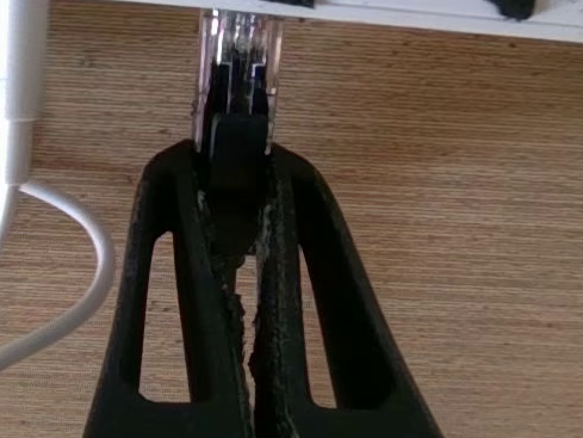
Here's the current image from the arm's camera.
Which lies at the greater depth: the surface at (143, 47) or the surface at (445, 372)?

The surface at (445, 372).

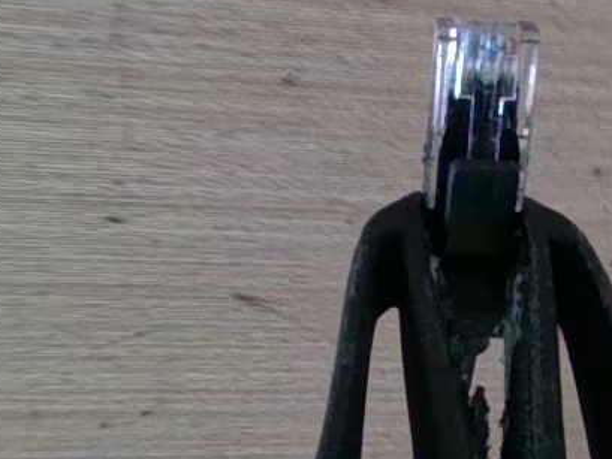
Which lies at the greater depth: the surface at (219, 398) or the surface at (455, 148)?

The surface at (219, 398).

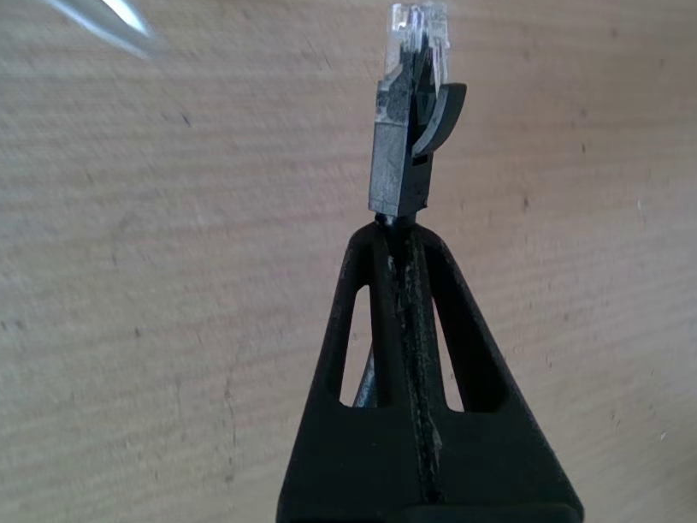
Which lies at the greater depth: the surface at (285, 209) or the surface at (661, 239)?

The surface at (661, 239).

